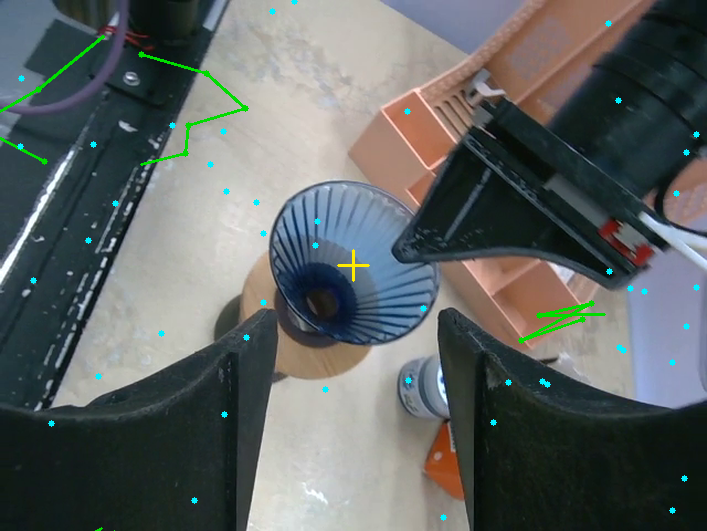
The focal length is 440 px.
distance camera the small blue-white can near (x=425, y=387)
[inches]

16.7in

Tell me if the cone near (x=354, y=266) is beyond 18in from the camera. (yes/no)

No

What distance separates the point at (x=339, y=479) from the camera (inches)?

16.3in

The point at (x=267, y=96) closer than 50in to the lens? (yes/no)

Yes

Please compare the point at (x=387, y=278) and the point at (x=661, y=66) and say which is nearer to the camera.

The point at (x=661, y=66)

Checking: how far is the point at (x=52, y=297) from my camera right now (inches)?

13.8in

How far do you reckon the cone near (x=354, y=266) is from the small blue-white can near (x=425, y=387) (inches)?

7.8in

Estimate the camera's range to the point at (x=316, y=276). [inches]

11.1in

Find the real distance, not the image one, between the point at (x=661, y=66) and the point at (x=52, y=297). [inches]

16.7in

